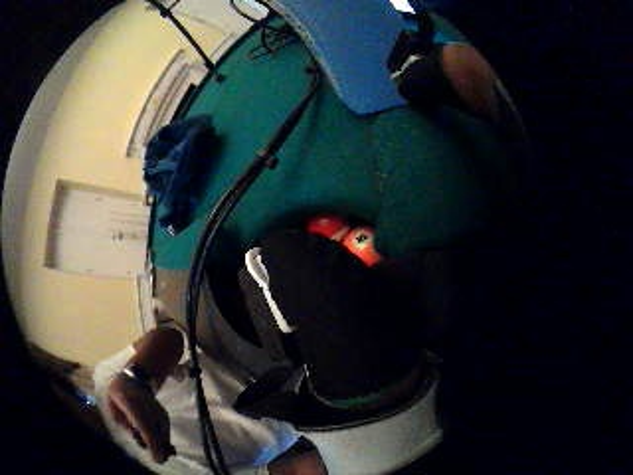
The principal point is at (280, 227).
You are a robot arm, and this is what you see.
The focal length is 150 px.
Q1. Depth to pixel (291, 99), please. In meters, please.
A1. 0.142 meters or so.

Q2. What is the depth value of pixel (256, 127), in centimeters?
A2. Depth: 17.7 centimeters.

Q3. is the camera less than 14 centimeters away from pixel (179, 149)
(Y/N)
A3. N

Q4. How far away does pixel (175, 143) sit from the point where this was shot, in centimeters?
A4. That's 28.4 centimeters.

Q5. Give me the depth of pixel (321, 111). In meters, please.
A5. About 0.116 meters.

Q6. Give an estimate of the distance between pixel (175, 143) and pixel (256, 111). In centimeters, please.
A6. It's about 23.6 centimeters.

